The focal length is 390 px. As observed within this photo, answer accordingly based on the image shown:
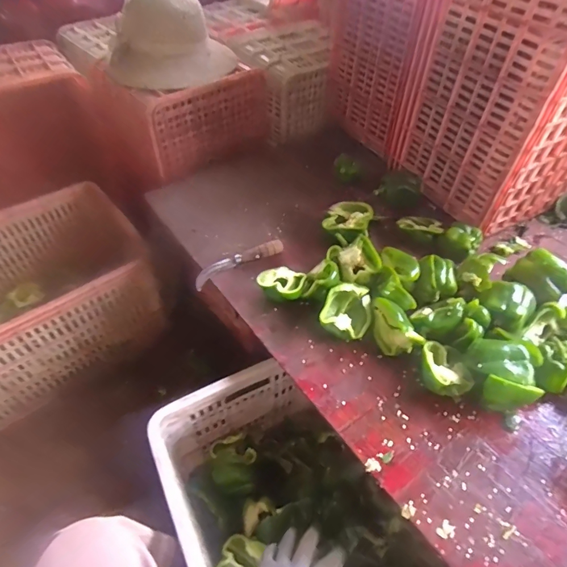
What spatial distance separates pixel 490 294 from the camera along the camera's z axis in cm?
67.5

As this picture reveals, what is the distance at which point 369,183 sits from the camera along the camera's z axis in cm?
107.6

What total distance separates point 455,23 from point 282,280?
1.928ft

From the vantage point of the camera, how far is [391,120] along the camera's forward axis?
3.268 ft

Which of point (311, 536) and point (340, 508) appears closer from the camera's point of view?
point (311, 536)

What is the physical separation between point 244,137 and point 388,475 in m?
1.168

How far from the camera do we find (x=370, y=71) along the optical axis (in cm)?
101.6

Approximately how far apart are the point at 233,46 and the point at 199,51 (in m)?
0.280

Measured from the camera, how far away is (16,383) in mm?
1062

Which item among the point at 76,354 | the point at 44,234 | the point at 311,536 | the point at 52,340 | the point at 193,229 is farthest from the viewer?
the point at 44,234

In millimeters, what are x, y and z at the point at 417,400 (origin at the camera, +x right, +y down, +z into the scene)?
(205, 180, 603)

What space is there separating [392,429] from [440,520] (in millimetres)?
121

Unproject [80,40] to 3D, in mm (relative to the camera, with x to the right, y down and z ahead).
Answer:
(-1098, -1316, 2135)

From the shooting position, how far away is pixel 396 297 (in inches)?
27.35

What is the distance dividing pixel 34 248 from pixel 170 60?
1114 mm

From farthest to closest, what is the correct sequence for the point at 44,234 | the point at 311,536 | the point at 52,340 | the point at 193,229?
the point at 44,234, the point at 52,340, the point at 193,229, the point at 311,536

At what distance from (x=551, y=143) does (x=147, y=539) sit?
0.943 metres

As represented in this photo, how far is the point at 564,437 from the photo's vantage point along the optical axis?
575 millimetres

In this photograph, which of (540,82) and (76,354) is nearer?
(540,82)

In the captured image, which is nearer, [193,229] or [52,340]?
[193,229]

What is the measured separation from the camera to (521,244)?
85.4 cm

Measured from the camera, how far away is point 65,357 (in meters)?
1.129

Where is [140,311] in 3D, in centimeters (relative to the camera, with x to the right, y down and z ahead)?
(-44.5, 8.6, 122.3)
